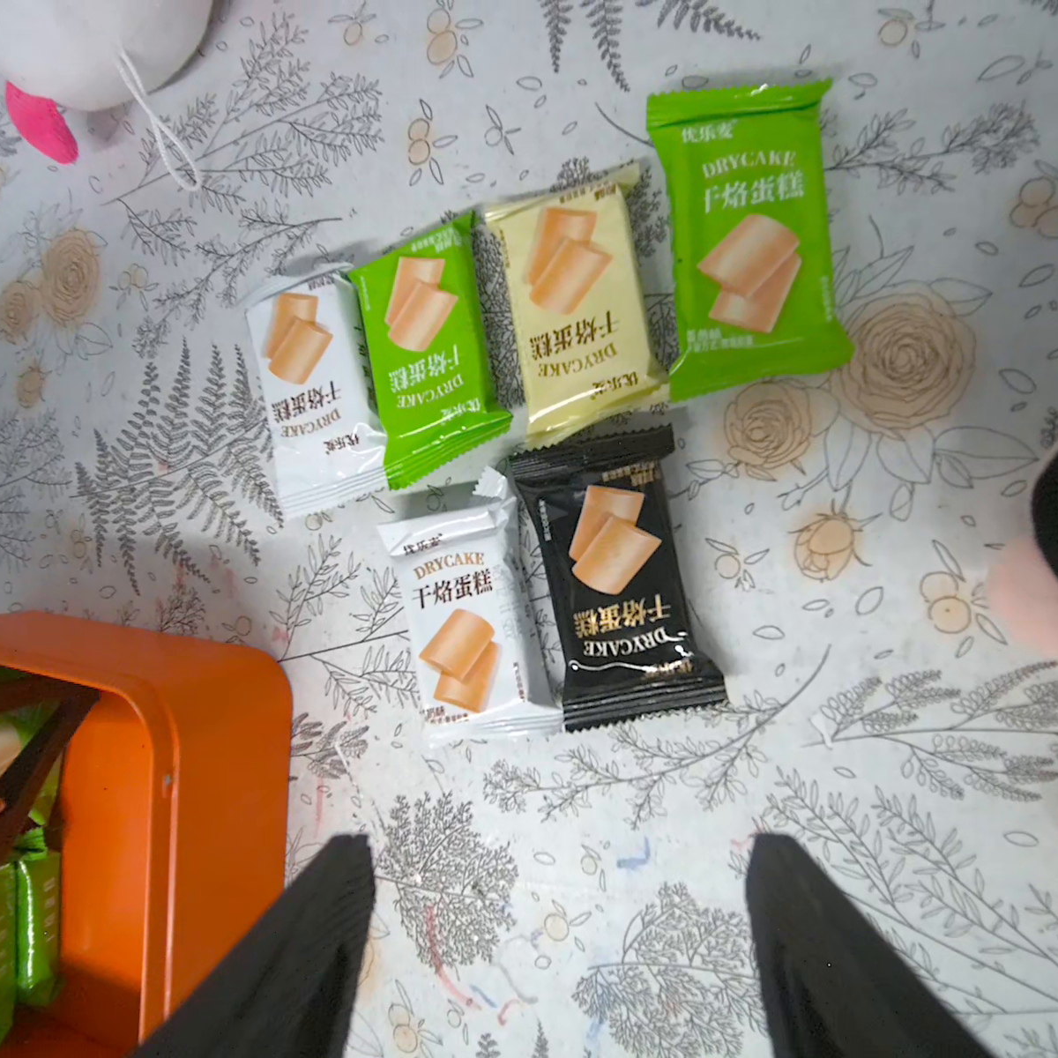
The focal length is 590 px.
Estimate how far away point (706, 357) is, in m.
0.17
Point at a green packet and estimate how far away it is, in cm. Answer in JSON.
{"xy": [735, 137], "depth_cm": 17.5}
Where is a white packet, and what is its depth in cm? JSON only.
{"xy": [312, 354], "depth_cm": 22.4}
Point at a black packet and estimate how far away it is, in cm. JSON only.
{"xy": [641, 666], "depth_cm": 18.7}
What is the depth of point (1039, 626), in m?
0.14
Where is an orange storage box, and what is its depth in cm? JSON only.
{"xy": [171, 799], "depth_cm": 19.5}
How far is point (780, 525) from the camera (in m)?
0.19
